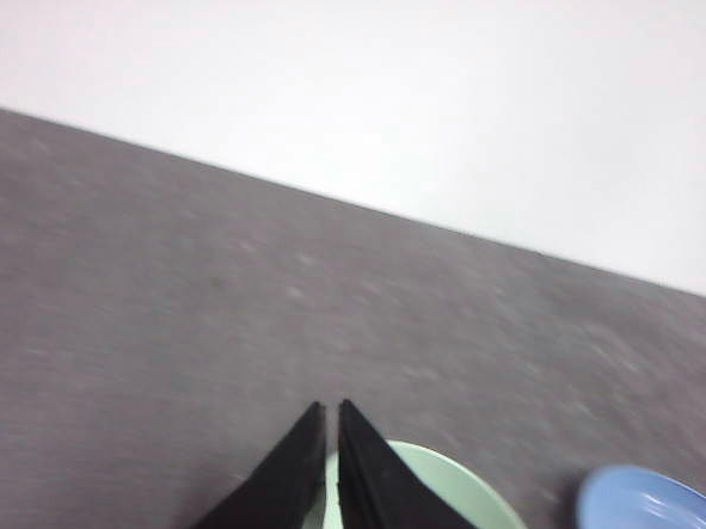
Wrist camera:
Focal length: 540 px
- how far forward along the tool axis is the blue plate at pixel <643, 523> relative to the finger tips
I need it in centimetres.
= 22.7
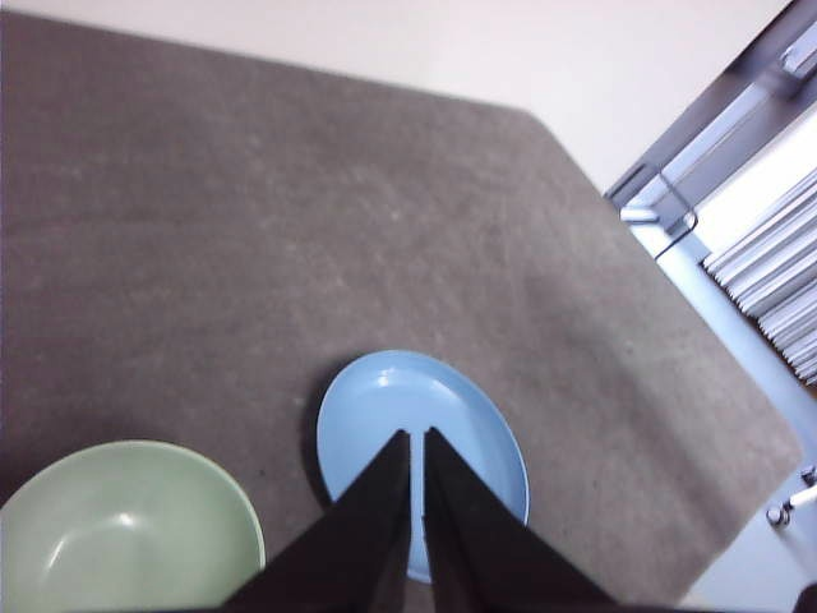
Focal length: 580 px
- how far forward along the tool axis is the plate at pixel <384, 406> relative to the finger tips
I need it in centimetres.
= 34.0
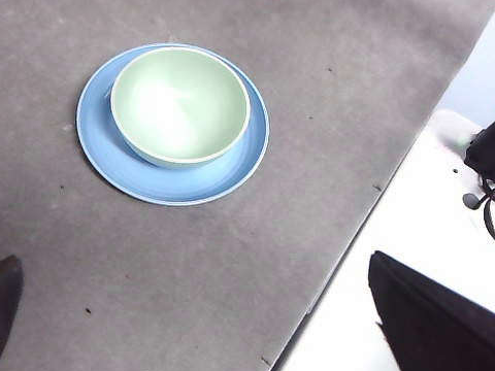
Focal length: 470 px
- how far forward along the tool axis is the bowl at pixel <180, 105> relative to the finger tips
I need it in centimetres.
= 39.4
